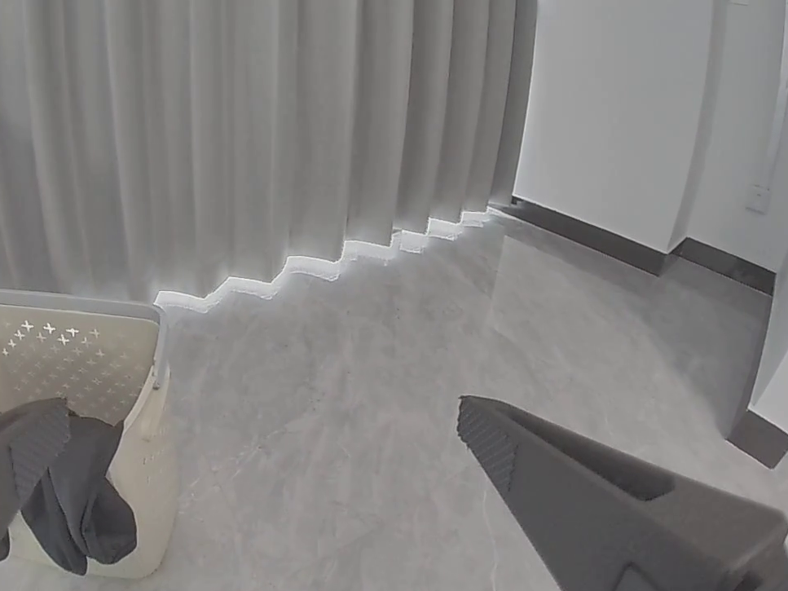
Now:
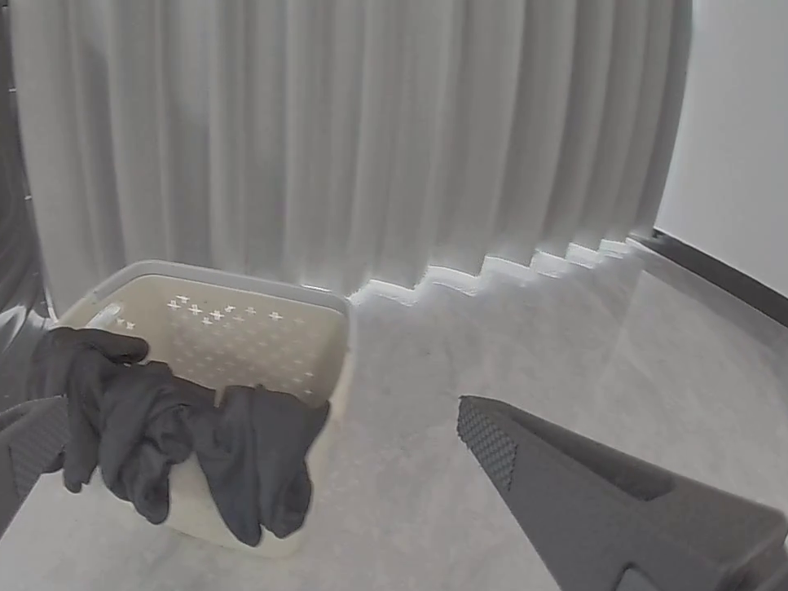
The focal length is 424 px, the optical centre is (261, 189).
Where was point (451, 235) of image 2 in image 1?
[304, 224]
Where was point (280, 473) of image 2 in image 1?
[78, 499]
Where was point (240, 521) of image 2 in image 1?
[58, 551]
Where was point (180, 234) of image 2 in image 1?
[20, 253]
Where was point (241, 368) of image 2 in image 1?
[76, 390]
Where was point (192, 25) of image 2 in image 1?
[7, 35]
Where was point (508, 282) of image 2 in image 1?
[369, 263]
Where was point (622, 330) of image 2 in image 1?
[483, 298]
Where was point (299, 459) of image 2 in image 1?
[98, 481]
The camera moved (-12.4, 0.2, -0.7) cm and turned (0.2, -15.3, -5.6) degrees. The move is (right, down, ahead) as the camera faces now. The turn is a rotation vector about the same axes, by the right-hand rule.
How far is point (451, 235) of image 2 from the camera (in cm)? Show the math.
Same point in image 1: (304, 224)
Lens distortion: too large to triangulate
Depth by eye ≈ 125.1 cm
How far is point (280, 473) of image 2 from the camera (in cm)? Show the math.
Same point in image 1: (78, 499)
Lens distortion: too large to triangulate
Depth by eye ≈ 35.8 cm
